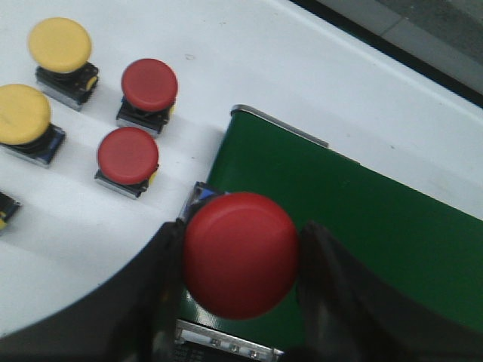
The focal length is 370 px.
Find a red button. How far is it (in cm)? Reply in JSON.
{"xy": [148, 83], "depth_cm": 25.6}
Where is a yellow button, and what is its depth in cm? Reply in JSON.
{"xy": [59, 41], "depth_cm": 24.3}
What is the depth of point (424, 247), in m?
0.302
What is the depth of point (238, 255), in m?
0.115
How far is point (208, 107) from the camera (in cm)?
34.8
